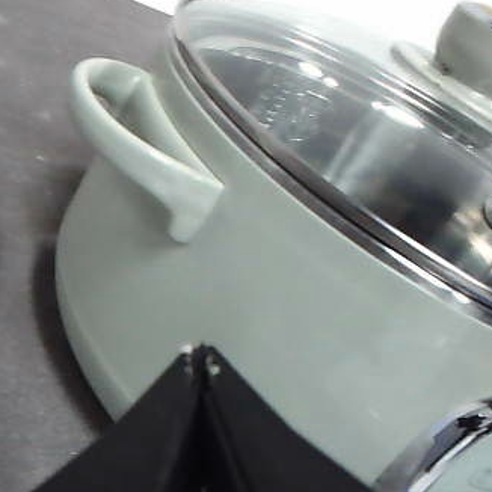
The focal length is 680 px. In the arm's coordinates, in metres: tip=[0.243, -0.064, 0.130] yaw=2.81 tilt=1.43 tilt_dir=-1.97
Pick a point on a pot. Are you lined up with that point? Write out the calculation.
Pot: at (310, 323)
Where the gripper would land if it went straight down: below the image
Gap right in the image ≈ 0.043 m
Gap up in the image ≈ 0.057 m
Image right, in the arm's axes = (cos(yaw), sin(yaw)) = (cos(2.81), sin(2.81)) = (-0.946, 0.326)
Image up, in the arm's axes = (-sin(yaw), cos(yaw)) = (-0.326, -0.946)
Move = gap right · image right + gap up · image up = 0.043 · (-0.946, 0.326) + 0.057 · (-0.326, -0.946) = (-0.059, -0.040) m
Target = tip + move = (0.243, -0.064) + (-0.059, -0.040) = (0.184, -0.104) m
Distance to move = √((-0.059)² + (-0.040)²) = 0.071 m
Lined up (within 0.02 m)? 0.071 ≥ 0.02, so no
